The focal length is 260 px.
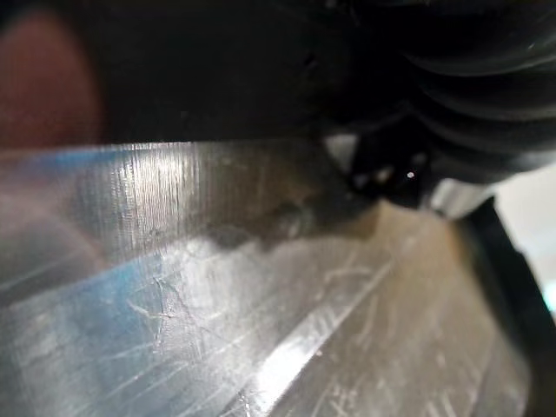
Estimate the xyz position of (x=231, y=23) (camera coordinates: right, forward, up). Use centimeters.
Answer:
(-1.0, 4.8, 3.5)

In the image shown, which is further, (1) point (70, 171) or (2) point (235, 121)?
(2) point (235, 121)

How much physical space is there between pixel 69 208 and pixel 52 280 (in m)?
0.010

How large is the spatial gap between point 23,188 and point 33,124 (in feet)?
0.045

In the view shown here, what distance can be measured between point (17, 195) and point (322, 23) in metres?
0.059

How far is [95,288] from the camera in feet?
0.125

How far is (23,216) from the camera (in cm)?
3.5

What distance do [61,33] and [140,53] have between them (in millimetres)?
11

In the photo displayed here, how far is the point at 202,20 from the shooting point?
0.046 m

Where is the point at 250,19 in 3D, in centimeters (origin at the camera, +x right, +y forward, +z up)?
(-0.7, 5.5, 4.1)

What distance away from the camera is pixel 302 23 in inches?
2.04

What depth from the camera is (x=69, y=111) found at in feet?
0.144

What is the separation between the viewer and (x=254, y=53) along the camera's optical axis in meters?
0.053

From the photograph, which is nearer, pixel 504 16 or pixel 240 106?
pixel 504 16

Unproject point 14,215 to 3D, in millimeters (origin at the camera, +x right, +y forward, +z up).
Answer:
(-37, 35, 0)

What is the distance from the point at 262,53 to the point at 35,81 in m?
0.042

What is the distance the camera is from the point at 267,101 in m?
0.060

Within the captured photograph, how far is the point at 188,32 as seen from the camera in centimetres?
4.6

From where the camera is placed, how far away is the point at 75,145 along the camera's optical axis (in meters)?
0.041
